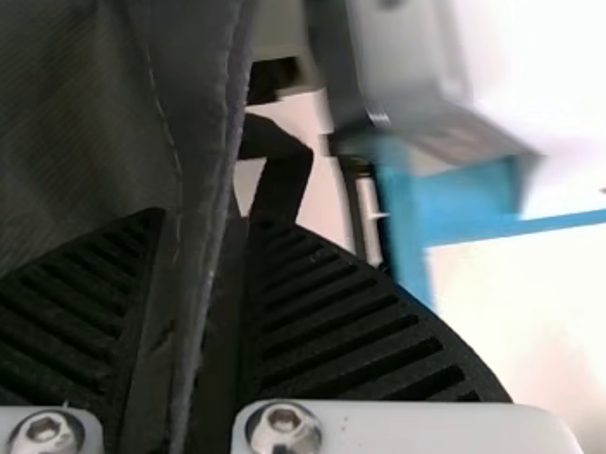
The depth of the point at (527, 361) is 0.432 m.
In the real scene, the point at (524, 293) and the point at (513, 349) are separated by 0.037 m, point to point.
The point at (579, 379) has a depth from the camera of 0.453 m.
Looking through the camera, the point at (539, 279) is about 0.449 m away.
The actual distance between the point at (539, 279) and the point at (579, 379) is close to 0.069 m.
The distance from the camera to the point at (513, 349) comes out to 0.427 m.
In this image, the depth of the point at (536, 343) is roughly 0.439 m.
